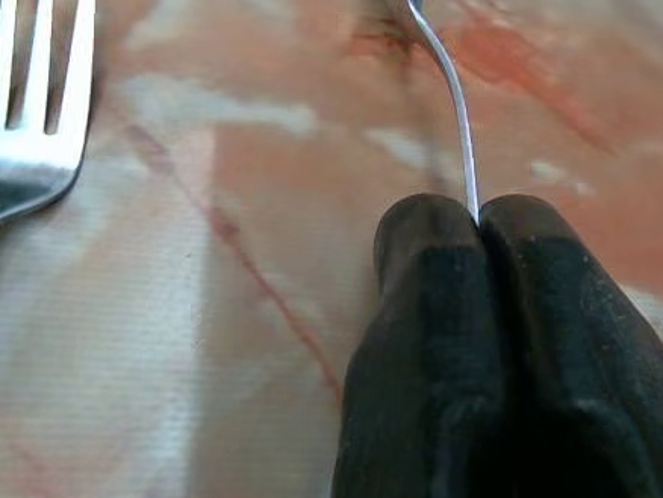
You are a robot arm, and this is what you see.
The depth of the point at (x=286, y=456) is 92 mm.
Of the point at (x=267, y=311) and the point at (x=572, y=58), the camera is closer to the point at (x=267, y=311).
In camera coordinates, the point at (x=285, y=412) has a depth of 95 mm.
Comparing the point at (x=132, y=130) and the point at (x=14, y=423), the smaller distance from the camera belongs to the point at (x=14, y=423).
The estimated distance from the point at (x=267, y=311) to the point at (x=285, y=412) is 17 mm.
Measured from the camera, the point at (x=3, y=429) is 86 mm away.
